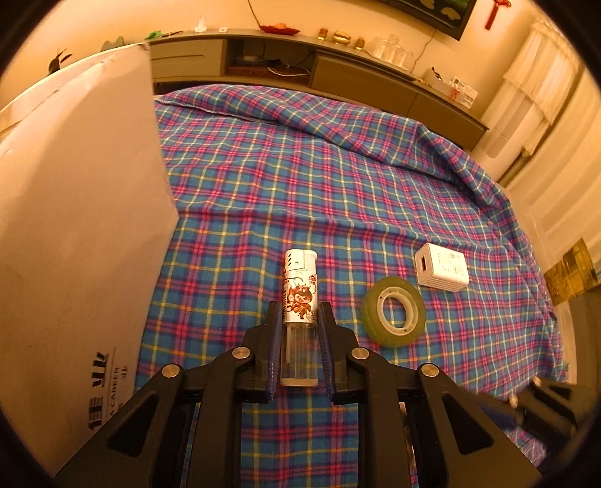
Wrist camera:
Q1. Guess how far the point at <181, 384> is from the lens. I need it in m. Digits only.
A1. 0.06

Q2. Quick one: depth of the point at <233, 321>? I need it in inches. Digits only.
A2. 5

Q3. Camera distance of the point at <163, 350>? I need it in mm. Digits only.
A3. 104

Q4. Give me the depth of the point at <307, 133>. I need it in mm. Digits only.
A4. 231

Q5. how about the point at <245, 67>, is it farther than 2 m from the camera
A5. no

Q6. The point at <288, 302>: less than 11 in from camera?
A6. yes

